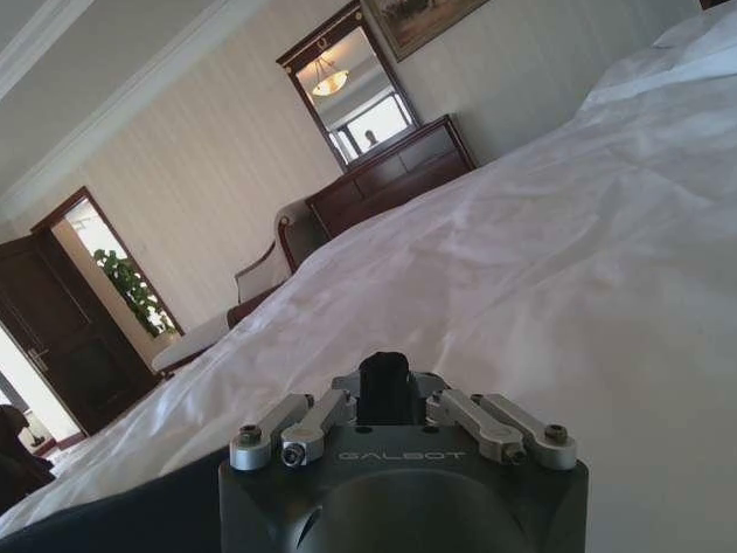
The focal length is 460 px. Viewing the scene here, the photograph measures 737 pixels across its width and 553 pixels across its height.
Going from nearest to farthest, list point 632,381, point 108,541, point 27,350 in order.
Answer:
point 632,381
point 108,541
point 27,350

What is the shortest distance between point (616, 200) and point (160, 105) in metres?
4.179

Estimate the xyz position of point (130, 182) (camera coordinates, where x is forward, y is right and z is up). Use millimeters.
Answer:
(4197, -2203, 864)

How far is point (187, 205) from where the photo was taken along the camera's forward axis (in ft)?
13.554

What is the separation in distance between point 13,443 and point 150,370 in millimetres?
2224

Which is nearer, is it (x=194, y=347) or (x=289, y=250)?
(x=289, y=250)

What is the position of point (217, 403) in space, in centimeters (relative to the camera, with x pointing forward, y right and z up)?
(56.6, -18.8, -15.9)

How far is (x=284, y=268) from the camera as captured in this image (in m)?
3.391

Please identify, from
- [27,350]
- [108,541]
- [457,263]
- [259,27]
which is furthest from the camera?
[27,350]

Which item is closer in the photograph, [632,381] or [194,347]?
[632,381]

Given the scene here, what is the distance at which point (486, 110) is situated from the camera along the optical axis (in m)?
3.277

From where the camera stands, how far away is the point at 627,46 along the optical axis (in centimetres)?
294.3

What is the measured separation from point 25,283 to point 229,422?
5048 mm

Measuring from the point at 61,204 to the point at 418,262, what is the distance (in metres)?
4.943

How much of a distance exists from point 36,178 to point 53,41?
81.18 inches

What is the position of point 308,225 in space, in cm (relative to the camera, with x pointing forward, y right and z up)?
(342.6, -44.5, 38.2)

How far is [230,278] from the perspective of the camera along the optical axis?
4273mm

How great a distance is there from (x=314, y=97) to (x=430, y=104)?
0.882 meters

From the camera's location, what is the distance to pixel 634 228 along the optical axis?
40.5 centimetres

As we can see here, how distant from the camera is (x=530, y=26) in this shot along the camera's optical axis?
3.044 metres

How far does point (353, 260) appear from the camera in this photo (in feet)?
3.303

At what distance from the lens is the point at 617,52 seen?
2.966 metres

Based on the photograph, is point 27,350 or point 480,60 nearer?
point 480,60
